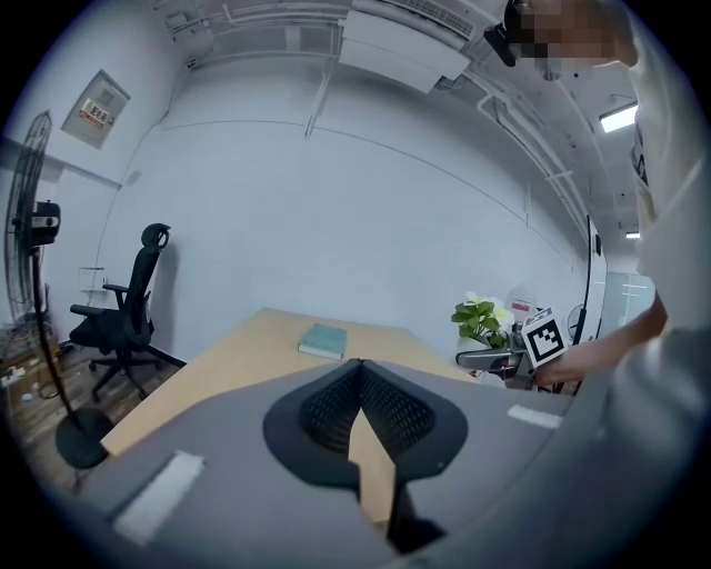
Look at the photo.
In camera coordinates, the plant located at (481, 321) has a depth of 25.4 cm.
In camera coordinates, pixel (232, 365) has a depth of 38.6 cm.
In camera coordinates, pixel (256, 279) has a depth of 99.9 cm.
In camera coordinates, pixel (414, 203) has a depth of 115.7 cm.
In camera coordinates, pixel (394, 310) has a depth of 119.4 cm.
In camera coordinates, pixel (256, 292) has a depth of 100.5 cm.
